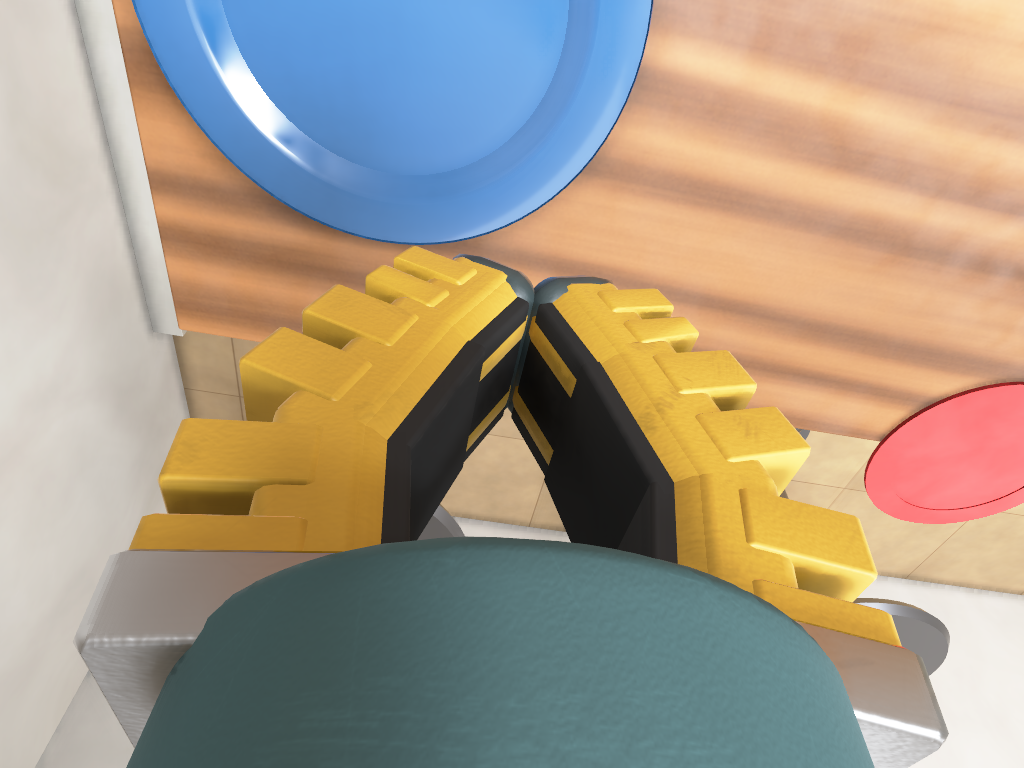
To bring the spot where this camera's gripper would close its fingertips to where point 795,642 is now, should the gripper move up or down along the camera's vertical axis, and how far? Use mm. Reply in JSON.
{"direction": "down", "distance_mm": 24}

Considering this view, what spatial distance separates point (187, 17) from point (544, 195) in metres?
0.175

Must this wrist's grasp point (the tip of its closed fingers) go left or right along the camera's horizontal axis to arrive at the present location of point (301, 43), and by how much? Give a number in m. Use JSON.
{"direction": "left", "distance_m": 0.096}

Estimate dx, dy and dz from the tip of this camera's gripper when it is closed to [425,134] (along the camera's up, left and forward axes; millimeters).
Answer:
(118, 44, 186)

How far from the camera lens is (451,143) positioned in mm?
306

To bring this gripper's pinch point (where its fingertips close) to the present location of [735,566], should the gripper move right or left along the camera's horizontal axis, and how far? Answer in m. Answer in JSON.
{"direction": "right", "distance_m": 0.024}

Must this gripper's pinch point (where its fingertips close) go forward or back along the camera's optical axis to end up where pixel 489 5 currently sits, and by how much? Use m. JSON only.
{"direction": "forward", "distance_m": 0.149}

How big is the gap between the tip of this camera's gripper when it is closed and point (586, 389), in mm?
24

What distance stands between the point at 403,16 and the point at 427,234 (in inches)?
3.93

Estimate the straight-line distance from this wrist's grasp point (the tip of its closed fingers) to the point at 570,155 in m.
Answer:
0.212

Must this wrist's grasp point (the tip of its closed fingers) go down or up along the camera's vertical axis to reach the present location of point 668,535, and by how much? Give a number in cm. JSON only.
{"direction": "down", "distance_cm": 2.2}

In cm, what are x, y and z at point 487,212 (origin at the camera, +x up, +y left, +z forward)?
(8.9, 1.3, 32.0)

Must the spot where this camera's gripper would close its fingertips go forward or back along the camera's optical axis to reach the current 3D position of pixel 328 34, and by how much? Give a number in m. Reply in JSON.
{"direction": "forward", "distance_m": 0.159}

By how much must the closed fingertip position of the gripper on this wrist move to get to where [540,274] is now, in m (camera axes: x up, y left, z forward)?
(0.059, -0.015, 0.240)

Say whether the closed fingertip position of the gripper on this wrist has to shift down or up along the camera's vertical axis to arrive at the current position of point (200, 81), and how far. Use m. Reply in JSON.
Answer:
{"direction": "up", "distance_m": 0.135}

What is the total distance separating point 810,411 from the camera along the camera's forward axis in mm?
420

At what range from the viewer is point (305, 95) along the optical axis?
294mm

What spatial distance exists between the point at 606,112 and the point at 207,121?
0.189 m

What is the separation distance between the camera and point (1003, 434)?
0.424 metres

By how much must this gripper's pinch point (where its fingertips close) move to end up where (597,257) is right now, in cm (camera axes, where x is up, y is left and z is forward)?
(6.8, -4.7, 23.2)
